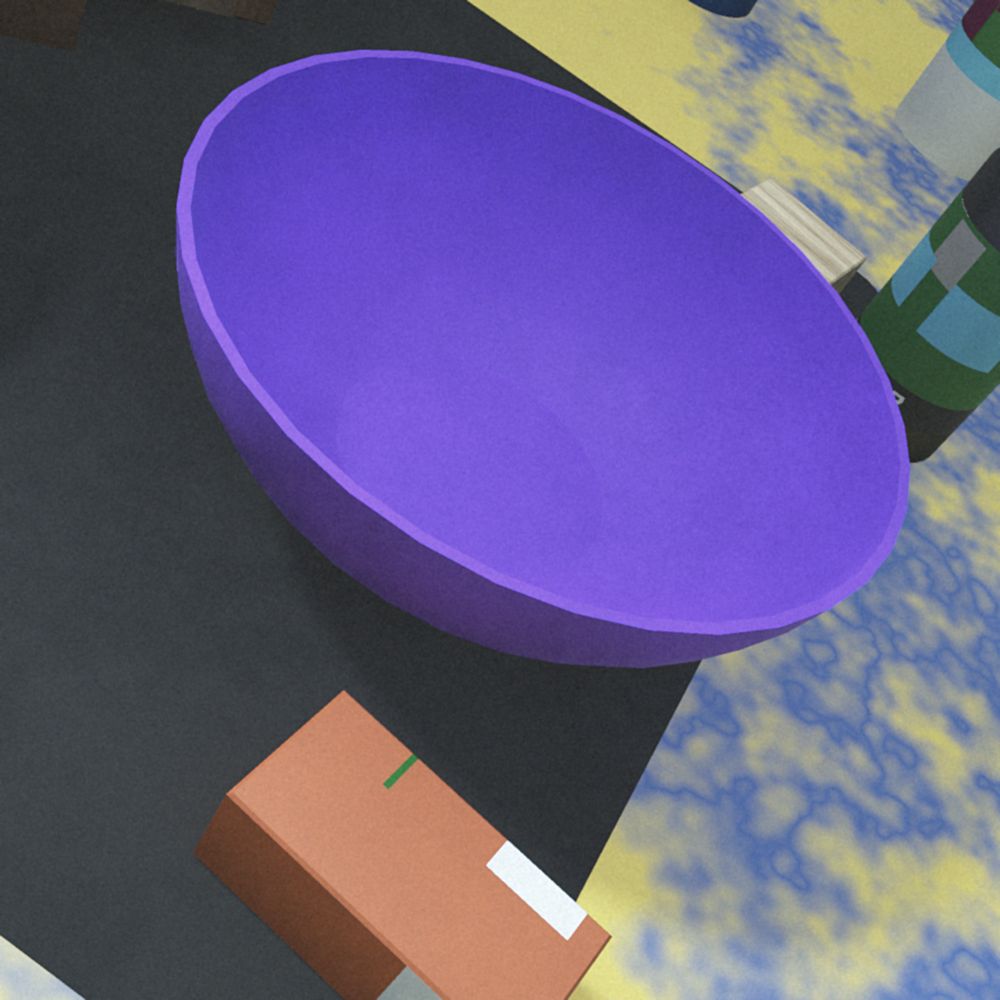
Operator: between pixel [366, 922] and the bowl @ [530, 364] which is further from camera
Robot: bowl @ [530, 364]
Operator: What's the range from the camera to pixel [374, 126] (cm)? Leave out the unit.
Robot: 39.8
Operator: is the box @ [392, 874] closer than 50 cm to the camera
Yes or no?
Robot: Yes
Operator: Report the depth value at pixel [827, 361]. Give it in cm. Leave out the unit.
Robot: 40.4
Operator: Give me the depth of pixel [814, 128]. Give it in cm. Leave out the unit.
Robot: 63.1
